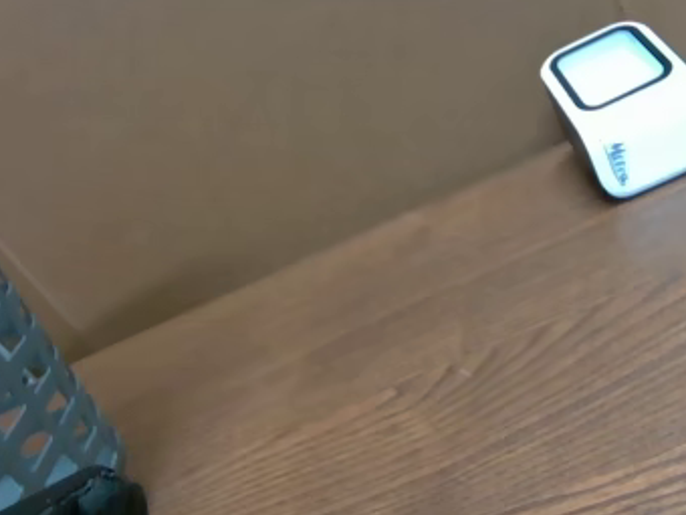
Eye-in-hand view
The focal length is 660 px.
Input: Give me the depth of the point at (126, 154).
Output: 65.7cm or so.
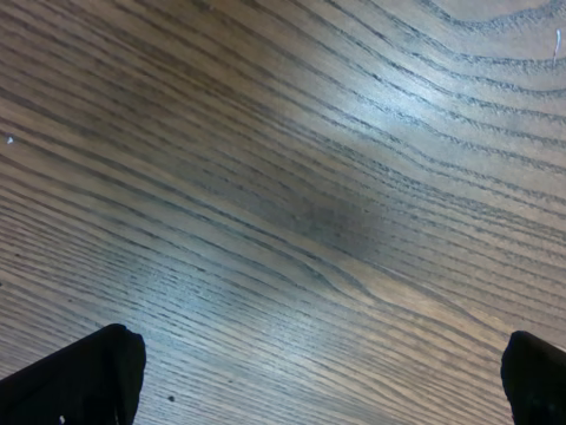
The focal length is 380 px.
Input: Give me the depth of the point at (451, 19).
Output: 13.1cm or so.
